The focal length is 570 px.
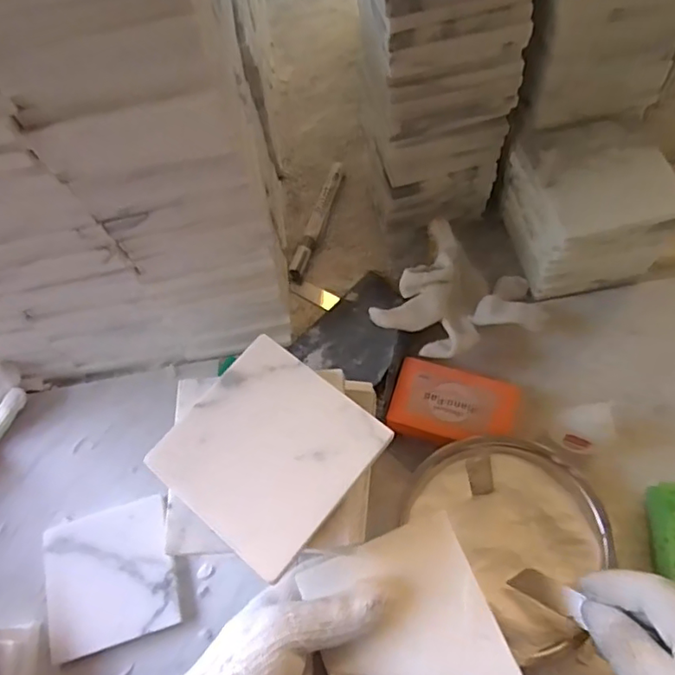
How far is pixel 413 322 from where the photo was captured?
0.473 metres

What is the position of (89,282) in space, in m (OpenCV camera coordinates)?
(-0.186, -0.041, 0.426)

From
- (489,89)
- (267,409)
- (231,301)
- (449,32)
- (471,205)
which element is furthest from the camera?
(471,205)

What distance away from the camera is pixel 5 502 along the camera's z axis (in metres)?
0.496

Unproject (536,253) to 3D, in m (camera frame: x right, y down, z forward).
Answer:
(0.170, -0.072, 0.486)

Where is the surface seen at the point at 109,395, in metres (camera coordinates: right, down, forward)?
(-0.214, 0.054, 0.534)

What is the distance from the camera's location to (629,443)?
464mm

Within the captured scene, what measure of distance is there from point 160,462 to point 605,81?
1.389ft

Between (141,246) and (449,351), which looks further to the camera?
(449,351)

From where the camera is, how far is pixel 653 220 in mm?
440

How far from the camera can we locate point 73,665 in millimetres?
432

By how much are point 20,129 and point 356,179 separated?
389mm

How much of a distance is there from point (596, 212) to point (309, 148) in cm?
34.2

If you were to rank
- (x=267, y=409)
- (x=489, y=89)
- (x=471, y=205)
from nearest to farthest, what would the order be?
(x=267, y=409) < (x=489, y=89) < (x=471, y=205)

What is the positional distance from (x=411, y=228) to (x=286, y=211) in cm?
13.7

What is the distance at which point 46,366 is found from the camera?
0.528 m

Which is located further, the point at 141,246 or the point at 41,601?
the point at 41,601

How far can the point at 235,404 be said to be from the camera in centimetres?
32.8

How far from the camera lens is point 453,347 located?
452mm

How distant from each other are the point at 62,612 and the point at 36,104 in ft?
1.225

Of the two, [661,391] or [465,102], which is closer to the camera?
[465,102]

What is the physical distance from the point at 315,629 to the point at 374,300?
0.309 m

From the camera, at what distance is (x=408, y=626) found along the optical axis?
1.062 feet
